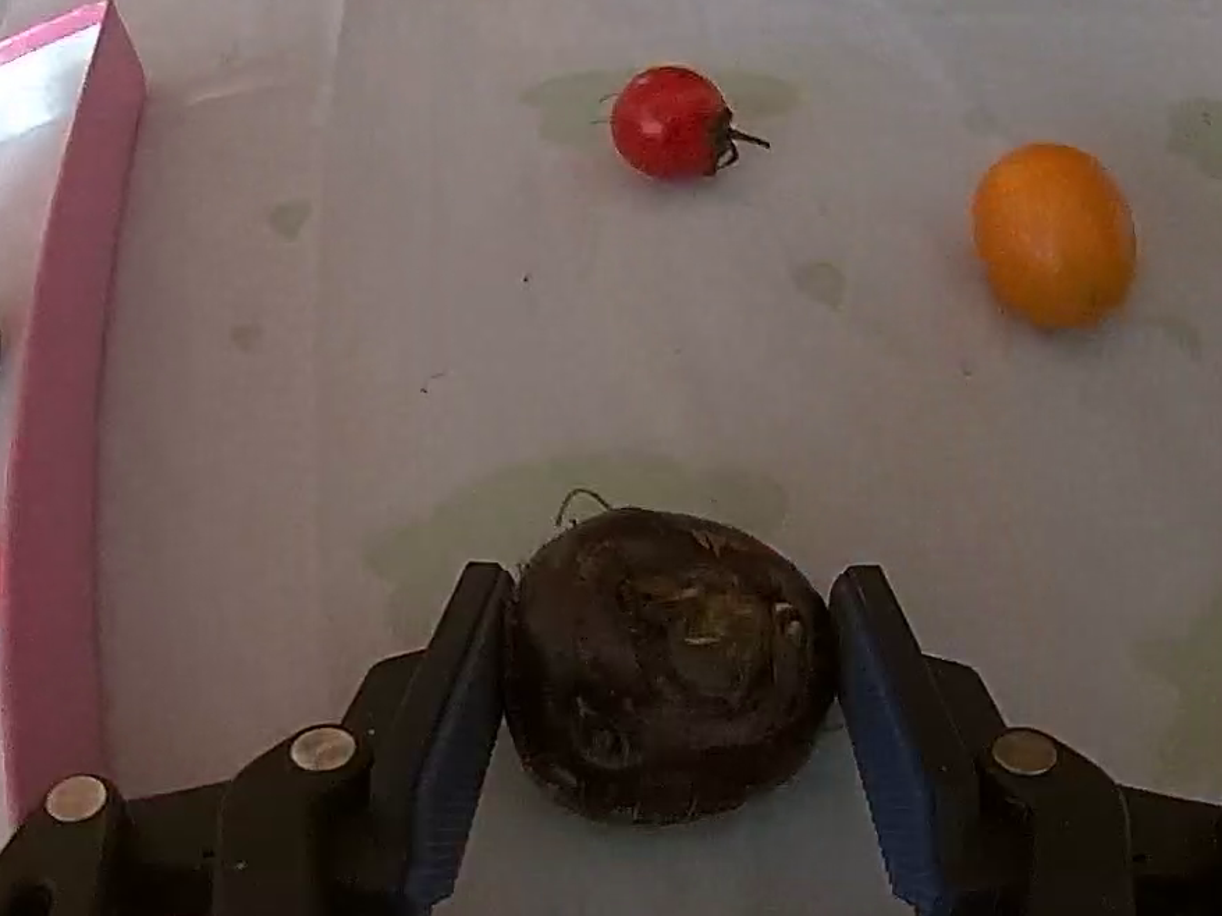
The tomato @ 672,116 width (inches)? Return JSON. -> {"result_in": 1.0}
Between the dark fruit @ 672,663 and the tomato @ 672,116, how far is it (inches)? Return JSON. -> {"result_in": 4.7}
